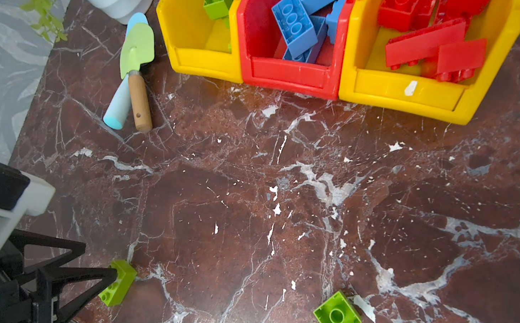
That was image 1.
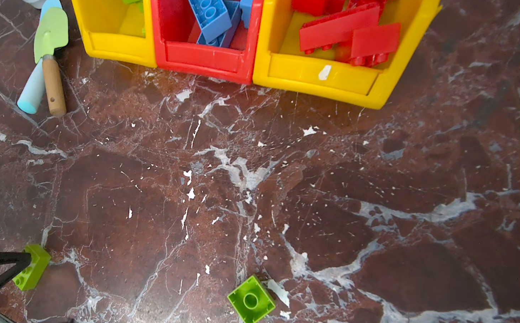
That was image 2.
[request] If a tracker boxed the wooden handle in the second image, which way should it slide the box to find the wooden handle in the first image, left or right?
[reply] right
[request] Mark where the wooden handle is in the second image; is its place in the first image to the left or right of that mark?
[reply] right
